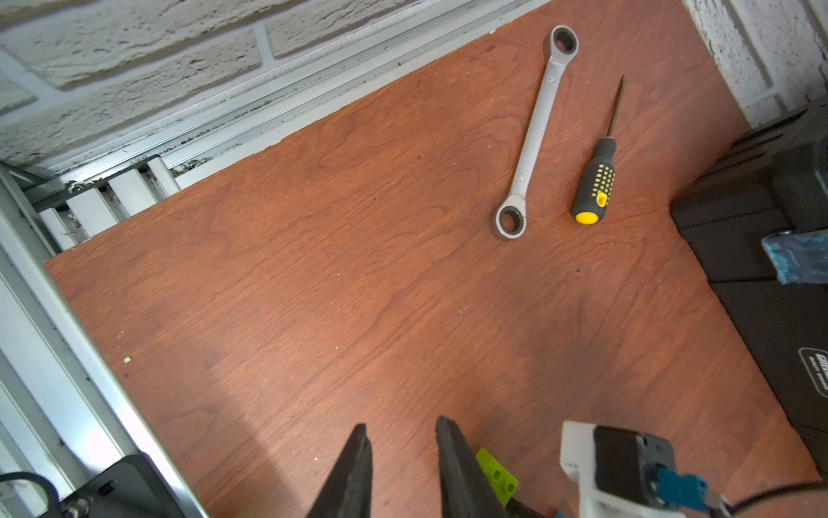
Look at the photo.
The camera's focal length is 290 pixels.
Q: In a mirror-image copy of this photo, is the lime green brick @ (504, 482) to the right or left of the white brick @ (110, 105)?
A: Left.
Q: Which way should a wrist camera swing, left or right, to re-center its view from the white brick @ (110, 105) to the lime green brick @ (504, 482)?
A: Right.
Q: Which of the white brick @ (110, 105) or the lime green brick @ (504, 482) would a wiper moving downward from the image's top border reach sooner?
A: The white brick.
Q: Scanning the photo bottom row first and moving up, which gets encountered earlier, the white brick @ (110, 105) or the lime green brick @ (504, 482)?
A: The lime green brick.
